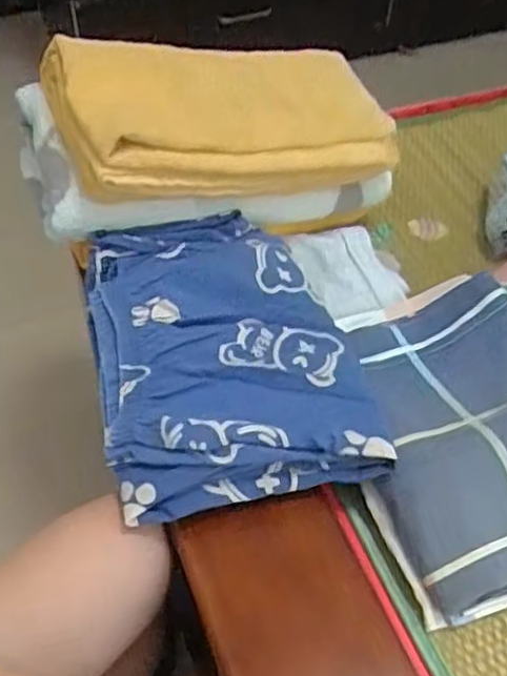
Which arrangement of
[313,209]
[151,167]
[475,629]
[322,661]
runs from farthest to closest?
1. [313,209]
2. [151,167]
3. [475,629]
4. [322,661]

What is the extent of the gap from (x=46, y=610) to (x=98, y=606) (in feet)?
0.114

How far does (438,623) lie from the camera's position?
1.651ft

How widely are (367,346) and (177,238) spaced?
0.196m

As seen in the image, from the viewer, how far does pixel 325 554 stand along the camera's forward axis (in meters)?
0.499

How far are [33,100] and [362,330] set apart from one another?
0.349 meters

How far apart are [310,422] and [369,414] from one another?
47 millimetres

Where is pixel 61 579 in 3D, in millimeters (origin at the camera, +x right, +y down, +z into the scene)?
(-132, 166, 482)

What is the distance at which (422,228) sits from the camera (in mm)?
823

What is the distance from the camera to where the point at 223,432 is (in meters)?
0.498

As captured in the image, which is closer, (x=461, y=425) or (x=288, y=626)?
(x=288, y=626)

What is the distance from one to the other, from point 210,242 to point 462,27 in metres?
1.518

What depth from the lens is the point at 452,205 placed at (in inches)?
43.13

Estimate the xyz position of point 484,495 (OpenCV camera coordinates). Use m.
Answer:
(0.167, 0.114, 0.523)

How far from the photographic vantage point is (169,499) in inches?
19.75

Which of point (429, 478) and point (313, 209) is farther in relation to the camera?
point (313, 209)

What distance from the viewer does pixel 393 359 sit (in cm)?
62.8

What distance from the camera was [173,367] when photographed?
1.839ft

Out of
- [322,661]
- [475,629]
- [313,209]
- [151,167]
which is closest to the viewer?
[322,661]

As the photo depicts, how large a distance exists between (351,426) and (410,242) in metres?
0.345

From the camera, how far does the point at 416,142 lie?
0.992 m

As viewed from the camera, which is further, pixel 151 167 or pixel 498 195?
pixel 498 195

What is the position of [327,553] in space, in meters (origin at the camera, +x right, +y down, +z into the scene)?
(0.052, 0.151, 0.499)
